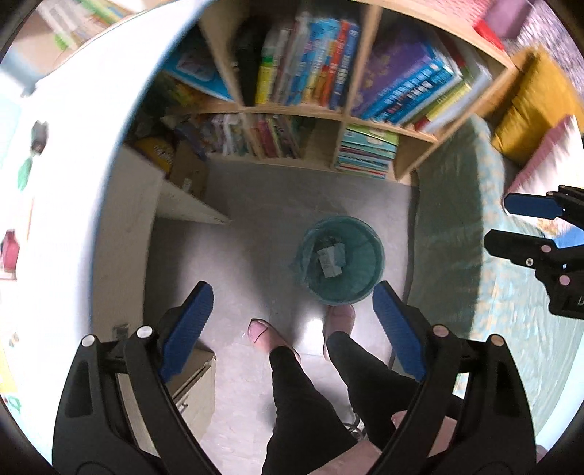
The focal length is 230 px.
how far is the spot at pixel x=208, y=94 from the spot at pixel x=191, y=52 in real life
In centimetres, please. 14.8 centimetres
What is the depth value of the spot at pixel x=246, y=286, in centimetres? 87.0 centimetres
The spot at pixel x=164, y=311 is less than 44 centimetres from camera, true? no
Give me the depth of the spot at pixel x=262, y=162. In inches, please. 36.8 inches
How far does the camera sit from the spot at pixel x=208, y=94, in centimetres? 54.1 centimetres
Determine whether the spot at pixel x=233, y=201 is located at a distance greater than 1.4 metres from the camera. no
